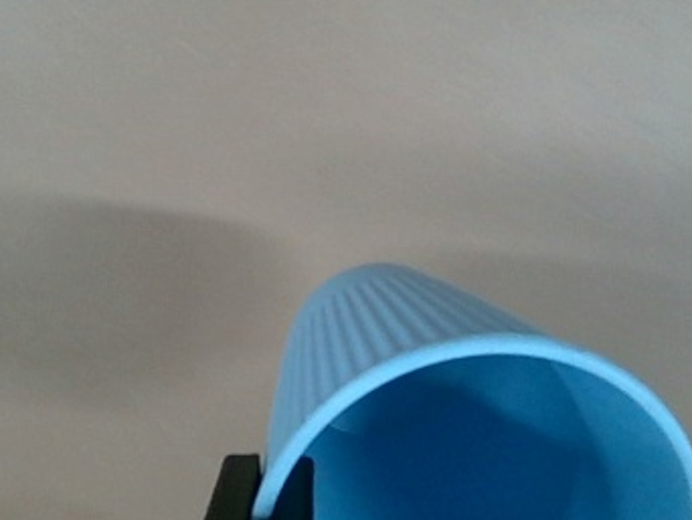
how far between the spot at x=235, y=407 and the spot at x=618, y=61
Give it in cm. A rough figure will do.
roughly 21 cm
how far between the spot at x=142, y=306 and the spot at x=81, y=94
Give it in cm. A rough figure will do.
roughly 9 cm
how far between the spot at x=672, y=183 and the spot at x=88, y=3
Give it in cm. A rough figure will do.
roughly 24 cm
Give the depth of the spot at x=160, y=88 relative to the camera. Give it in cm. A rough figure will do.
Its depth is about 29 cm.
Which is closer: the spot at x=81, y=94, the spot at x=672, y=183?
The nearer one is the spot at x=81, y=94.
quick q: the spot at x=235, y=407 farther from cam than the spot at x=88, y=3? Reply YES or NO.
YES
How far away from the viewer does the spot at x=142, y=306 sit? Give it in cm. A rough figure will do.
The camera is 31 cm from the spot at x=142, y=306.
